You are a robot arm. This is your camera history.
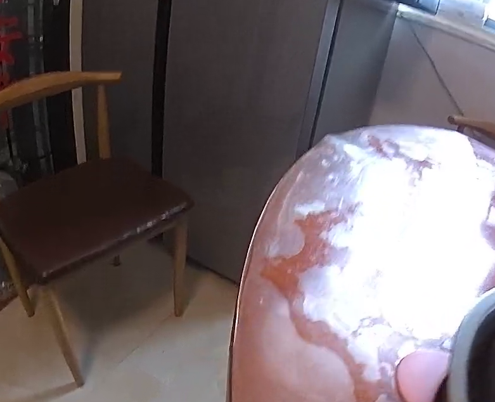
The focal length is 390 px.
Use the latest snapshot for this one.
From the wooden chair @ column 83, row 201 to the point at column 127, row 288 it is 461 mm.
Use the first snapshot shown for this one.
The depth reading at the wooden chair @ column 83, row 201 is 934 mm.
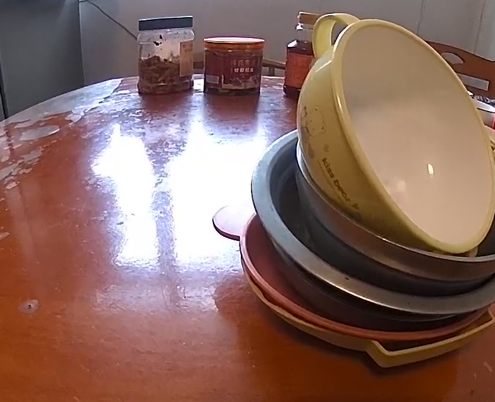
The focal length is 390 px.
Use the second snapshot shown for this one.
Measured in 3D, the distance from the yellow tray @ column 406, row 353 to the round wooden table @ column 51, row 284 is 206 mm.
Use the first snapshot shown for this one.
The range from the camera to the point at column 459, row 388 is 119 mm.
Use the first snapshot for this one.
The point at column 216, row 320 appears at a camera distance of 1188 mm.
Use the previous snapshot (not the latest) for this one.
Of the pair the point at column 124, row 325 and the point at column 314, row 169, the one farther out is the point at column 124, row 325.
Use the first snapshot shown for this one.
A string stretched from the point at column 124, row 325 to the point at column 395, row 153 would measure 966 mm.
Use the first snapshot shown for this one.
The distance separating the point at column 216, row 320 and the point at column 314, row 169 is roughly 882 mm.
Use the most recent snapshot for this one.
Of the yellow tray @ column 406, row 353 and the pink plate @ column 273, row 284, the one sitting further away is the pink plate.
